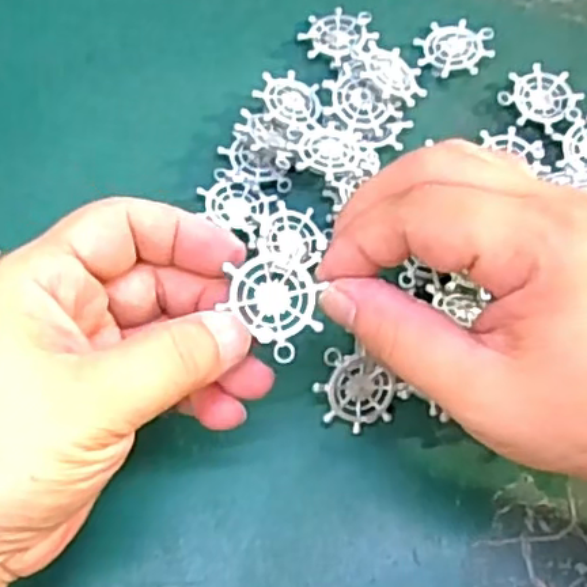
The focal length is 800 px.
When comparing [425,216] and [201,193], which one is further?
[201,193]

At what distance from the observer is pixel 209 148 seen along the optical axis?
33.6cm

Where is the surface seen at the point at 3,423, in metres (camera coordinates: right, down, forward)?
(-0.071, 0.032, 0.192)

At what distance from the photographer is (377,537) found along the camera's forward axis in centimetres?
27.8

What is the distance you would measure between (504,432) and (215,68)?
0.214 meters

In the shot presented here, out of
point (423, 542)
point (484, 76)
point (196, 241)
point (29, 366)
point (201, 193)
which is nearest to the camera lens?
point (29, 366)

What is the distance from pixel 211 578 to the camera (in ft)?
0.882

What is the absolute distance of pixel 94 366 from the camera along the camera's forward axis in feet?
0.669

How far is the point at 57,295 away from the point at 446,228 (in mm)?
106

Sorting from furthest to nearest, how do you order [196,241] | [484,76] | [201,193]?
[484,76] > [201,193] > [196,241]

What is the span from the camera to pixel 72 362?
8.00 inches

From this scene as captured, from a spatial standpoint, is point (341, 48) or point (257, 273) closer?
point (257, 273)

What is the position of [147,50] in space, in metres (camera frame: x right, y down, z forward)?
(-0.065, -0.107, 0.357)

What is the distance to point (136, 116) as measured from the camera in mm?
343

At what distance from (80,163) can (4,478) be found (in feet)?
0.568

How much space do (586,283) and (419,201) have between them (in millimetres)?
47

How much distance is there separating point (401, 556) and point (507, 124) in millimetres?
185

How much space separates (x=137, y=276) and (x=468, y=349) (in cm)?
10.0

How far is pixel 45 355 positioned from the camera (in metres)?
0.203

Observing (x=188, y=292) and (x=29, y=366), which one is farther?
(x=188, y=292)

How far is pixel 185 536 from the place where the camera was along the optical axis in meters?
0.275

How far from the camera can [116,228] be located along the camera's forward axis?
0.232 meters

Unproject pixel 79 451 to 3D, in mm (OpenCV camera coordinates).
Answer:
(-54, 40, 197)
